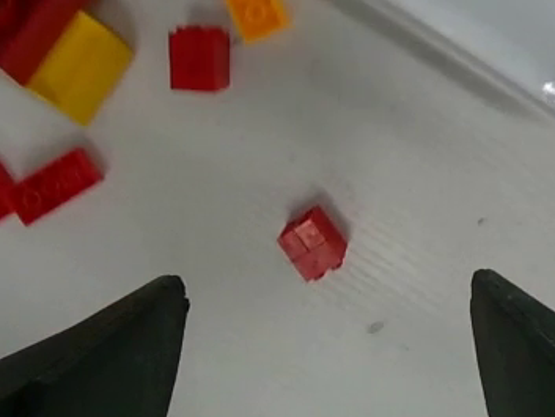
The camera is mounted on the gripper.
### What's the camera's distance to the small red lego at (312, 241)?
Looks like 22.0 cm.

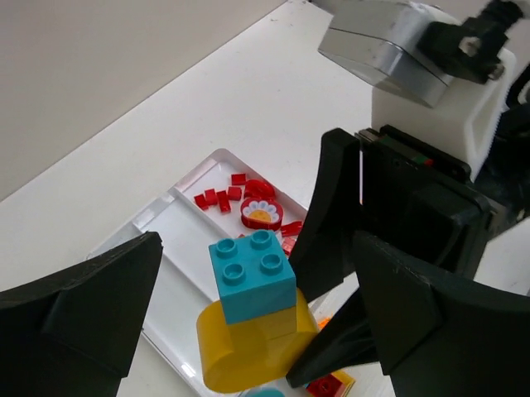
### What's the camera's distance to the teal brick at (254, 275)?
Looks like 13.4 cm.

